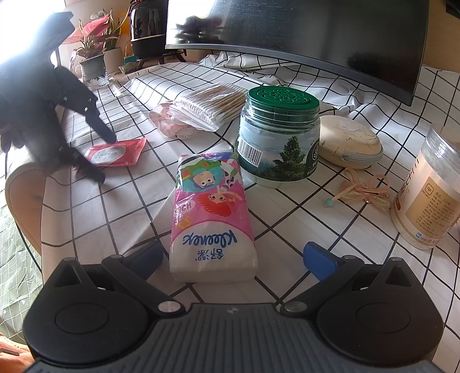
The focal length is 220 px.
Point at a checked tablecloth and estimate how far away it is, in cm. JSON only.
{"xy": [287, 229], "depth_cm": 16.4}
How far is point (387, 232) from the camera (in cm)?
15.5
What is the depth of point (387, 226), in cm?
16.0
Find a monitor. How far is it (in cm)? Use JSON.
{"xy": [316, 29], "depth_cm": 25.2}
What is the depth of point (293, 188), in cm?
19.8
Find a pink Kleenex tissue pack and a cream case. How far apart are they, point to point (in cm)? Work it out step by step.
Pink Kleenex tissue pack: at (212, 217), depth ≈ 13.8 cm
Cream case: at (349, 141), depth ≈ 20.3 cm
Gap in the image plane ≈ 15.6 cm
Depth gap = 20.3 - 13.8 = 6.5 cm
Straight-line distance = √(gap in the image plane² + depth gap²) = √(15.6² + 6.5²) = 16.9 cm
